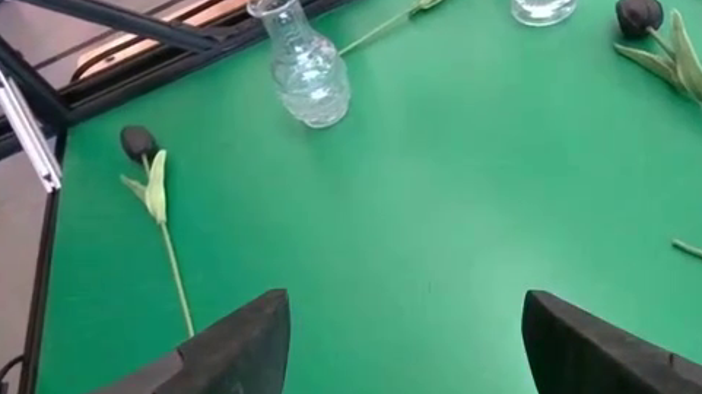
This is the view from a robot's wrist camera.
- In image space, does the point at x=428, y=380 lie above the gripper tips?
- No.
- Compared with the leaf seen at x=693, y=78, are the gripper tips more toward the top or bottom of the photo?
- The gripper tips are nearer the bottom of the photo than the leaf seen at x=693, y=78.
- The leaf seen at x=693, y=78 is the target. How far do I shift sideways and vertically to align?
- 10.1 inches right and 1.5 inches up should do it.
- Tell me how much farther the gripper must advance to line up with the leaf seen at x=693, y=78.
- 12.1 inches from the fingertips.
